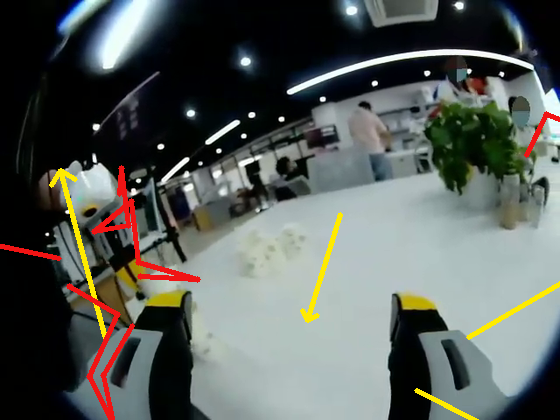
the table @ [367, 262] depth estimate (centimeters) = 36
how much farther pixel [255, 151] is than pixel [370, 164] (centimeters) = 445
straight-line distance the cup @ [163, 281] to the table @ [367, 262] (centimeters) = 37
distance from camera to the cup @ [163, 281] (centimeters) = 18
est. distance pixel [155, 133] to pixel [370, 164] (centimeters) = 424
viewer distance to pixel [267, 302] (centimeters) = 34
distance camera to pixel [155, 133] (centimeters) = 301
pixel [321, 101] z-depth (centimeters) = 451
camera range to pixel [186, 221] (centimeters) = 514
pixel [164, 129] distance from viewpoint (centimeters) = 310
